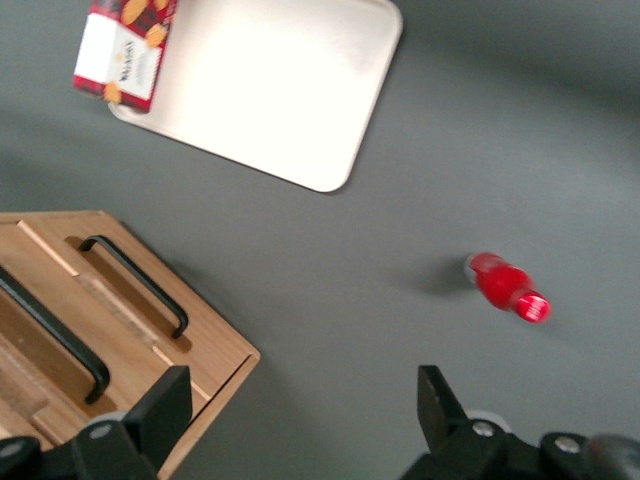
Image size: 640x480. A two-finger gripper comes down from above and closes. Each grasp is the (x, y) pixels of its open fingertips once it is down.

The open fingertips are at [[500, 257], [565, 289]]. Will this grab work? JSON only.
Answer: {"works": false, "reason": "slips"}

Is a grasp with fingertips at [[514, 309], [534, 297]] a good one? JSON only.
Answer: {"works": false, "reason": "too_narrow"}

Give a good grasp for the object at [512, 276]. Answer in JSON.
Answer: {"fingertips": [[520, 263], [523, 334]]}

